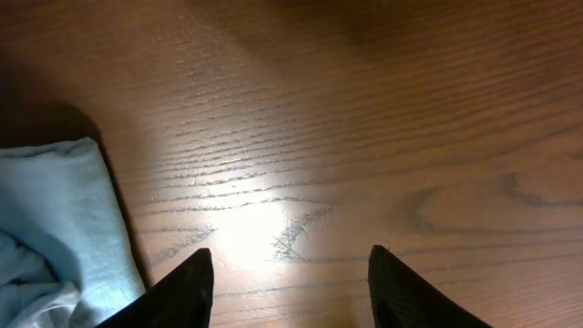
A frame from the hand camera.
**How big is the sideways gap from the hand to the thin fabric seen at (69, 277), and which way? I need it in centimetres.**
13.8 centimetres left, roughly.

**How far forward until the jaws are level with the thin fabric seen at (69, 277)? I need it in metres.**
The thin fabric seen at (69, 277) is 0.065 metres ahead.

